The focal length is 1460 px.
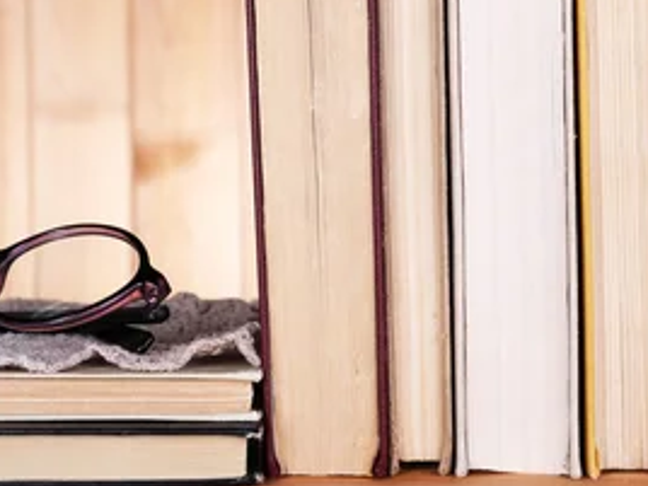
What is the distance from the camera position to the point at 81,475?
575mm

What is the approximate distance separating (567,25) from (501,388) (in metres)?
0.15

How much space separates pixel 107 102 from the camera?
1.16 meters

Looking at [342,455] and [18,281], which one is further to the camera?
[18,281]

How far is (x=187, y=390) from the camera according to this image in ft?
1.88

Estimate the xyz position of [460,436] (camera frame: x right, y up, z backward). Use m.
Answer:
(0.05, -0.08, -0.59)

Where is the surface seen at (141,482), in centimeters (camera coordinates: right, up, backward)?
(-7, -9, -57)

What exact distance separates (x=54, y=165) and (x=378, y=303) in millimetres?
630

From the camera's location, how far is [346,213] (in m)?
0.58

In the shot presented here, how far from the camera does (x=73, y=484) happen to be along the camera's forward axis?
573mm

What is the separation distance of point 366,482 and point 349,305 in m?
0.07

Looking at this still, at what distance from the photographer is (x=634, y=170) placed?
1.92 feet

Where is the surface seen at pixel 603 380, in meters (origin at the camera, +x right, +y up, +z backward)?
(0.11, -0.05, -0.59)

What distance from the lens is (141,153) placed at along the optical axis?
1164 millimetres

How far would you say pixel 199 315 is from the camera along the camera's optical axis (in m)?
0.71

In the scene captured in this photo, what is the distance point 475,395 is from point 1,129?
663mm

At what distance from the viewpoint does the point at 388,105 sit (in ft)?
1.92

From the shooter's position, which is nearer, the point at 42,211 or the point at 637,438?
the point at 637,438

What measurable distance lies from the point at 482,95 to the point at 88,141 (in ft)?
2.07

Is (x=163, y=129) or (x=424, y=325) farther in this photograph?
(x=163, y=129)

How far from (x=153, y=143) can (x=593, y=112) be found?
629 millimetres
